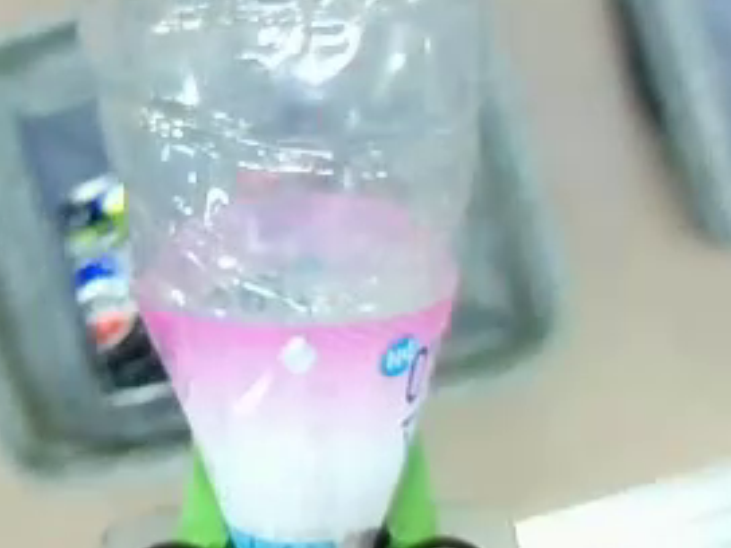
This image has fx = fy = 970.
**Question:** So how far is the surface at column 678, row 192 from the surface at column 33, row 55? I need it in metres. Round it.
**Answer:** The vector from the surface at column 678, row 192 to the surface at column 33, row 55 has a length of 0.35 meters.

**Question:** Find the distance between the surface at column 614, row 184 and the camera. I need it in metres. Round it.
**Answer:** The distance from the camera to the surface at column 614, row 184 comes out to 0.52 meters.

**Question:** In this picture, how far from the camera is the surface at column 294, row 175? I need it in metres. Round it.
**Answer:** The camera sees the surface at column 294, row 175 at a depth of 0.10 meters.

**Question:** From the viewpoint of this shot, is the surface at column 724, row 106 under 1 meter away? Return a boolean.
**Answer:** True

